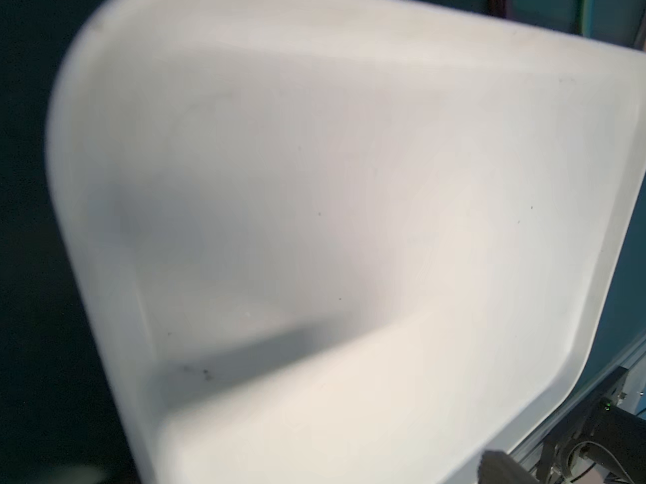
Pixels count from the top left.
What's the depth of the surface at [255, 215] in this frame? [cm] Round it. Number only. 9
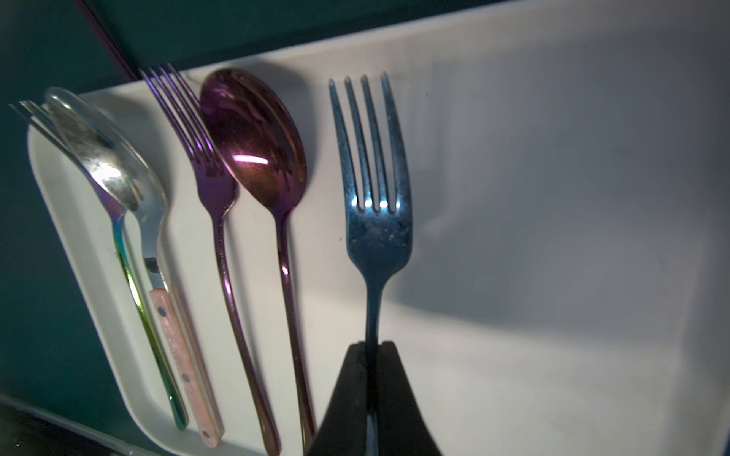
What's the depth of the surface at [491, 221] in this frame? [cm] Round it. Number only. 10
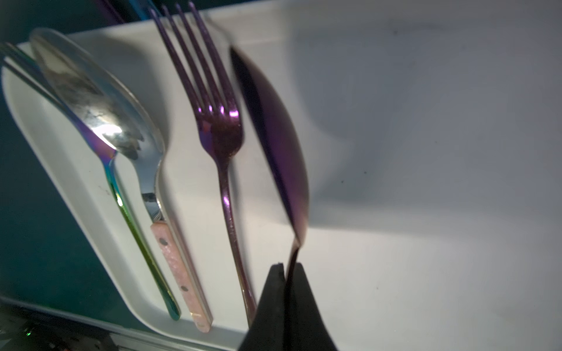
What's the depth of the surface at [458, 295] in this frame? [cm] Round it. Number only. 11
